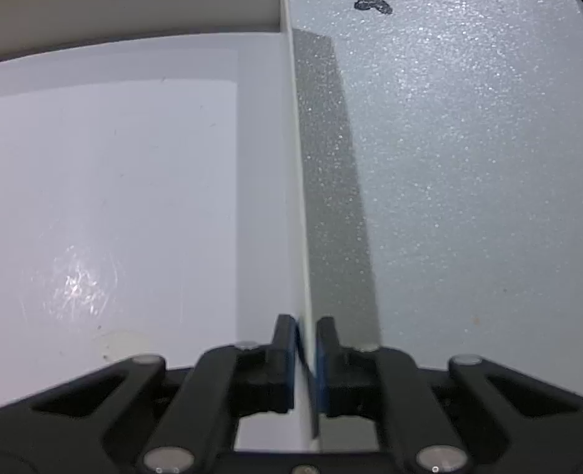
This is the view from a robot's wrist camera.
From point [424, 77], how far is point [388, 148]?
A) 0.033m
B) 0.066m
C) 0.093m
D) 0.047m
B
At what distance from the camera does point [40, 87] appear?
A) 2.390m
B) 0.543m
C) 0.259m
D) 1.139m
C
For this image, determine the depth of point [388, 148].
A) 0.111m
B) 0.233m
B
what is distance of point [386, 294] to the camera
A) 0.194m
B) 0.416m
A
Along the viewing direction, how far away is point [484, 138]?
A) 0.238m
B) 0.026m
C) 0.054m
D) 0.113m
A
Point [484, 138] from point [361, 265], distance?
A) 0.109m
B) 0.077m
A
